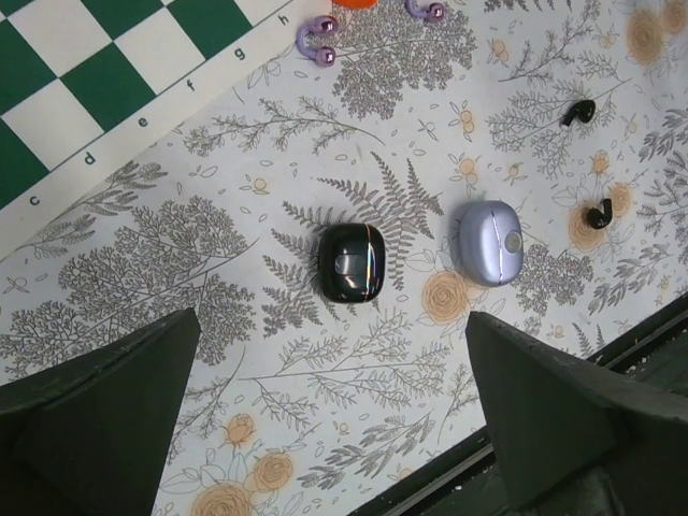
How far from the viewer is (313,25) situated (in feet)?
0.980

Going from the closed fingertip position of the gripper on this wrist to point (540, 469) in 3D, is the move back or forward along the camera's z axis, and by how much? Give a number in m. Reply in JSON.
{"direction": "back", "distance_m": 0.054}

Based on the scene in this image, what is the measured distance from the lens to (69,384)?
0.267 feet

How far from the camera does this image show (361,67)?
0.316 metres

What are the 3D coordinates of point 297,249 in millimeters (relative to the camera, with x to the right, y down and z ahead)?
(-31, -5, 308)

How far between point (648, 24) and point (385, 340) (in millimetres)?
357

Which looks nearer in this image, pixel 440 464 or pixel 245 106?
pixel 245 106

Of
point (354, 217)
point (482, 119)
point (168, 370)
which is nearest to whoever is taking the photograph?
point (168, 370)

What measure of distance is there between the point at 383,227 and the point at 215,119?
0.132 m

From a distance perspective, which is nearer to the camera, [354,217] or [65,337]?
[65,337]

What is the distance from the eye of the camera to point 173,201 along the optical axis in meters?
0.280

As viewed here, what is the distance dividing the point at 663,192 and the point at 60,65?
482 millimetres

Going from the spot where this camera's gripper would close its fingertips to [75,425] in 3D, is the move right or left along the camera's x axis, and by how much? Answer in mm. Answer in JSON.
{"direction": "left", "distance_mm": 42}

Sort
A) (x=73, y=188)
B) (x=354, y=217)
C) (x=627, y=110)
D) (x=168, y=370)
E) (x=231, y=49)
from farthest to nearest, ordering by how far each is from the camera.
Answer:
1. (x=627, y=110)
2. (x=354, y=217)
3. (x=231, y=49)
4. (x=73, y=188)
5. (x=168, y=370)

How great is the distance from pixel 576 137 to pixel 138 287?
0.354m

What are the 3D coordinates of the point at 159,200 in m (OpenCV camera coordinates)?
(-0.111, -0.035, 0.277)

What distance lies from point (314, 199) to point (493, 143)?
150mm

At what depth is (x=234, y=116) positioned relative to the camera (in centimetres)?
28.9

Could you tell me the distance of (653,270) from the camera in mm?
423

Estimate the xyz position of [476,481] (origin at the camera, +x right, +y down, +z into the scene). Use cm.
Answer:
(10.7, 18.0, 37.0)

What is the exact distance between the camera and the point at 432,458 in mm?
356

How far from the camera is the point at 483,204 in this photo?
336mm

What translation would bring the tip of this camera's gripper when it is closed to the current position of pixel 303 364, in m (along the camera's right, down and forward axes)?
(-0.023, 0.053, 0.166)

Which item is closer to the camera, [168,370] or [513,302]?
[168,370]

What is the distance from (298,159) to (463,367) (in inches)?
7.94

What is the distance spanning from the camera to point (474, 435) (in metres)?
0.369

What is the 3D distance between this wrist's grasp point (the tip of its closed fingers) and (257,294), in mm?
161
